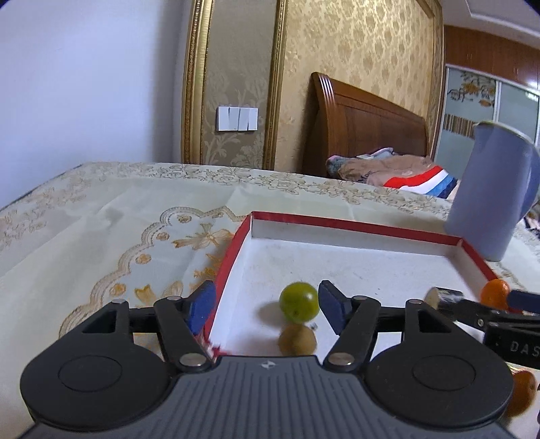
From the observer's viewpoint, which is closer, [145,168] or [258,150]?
[145,168]

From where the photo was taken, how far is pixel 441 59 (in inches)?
78.03

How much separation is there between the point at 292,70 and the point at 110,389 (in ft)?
3.97

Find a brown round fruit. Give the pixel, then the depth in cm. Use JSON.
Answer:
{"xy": [297, 340], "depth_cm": 15.7}

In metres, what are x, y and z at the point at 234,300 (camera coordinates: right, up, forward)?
(-0.029, -0.068, 0.216)

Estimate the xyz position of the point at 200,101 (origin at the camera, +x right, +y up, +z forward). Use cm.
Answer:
(-22.4, 41.2, 75.4)

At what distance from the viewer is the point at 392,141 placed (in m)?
1.60

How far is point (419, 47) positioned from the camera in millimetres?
1662

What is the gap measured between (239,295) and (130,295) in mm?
104

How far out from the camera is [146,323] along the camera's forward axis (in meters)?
0.09

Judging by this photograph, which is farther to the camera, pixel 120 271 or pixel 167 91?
pixel 167 91

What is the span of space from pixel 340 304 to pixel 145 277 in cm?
20.1

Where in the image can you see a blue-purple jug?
(496, 189)

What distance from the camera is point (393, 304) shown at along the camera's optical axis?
0.739ft

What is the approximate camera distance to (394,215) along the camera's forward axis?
1.424 feet

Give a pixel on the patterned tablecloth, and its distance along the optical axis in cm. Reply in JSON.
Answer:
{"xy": [101, 220], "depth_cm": 31.6}

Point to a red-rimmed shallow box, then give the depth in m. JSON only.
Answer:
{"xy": [324, 225], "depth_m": 0.306}

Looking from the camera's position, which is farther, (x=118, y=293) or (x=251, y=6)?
(x=251, y=6)

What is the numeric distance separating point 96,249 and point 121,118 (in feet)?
2.13

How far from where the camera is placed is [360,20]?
1.10 metres

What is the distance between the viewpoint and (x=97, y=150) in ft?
2.24

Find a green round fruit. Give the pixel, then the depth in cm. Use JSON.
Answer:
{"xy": [299, 302], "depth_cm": 19.1}
